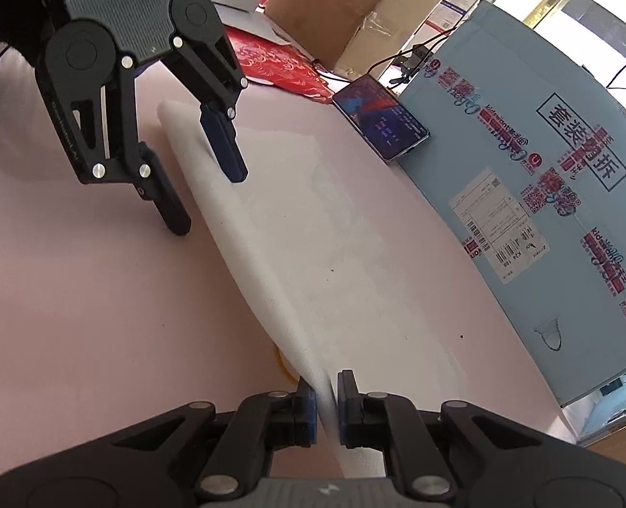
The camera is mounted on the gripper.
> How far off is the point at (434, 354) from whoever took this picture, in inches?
Approximately 10.5 in.
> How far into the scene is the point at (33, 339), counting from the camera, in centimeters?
It's 12.8 cm away.
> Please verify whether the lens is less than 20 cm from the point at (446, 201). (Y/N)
N
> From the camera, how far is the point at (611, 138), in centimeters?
Its depth is about 28.4 cm.
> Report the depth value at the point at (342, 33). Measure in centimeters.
It's 63.5 cm away.
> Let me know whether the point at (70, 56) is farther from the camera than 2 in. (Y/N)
Y
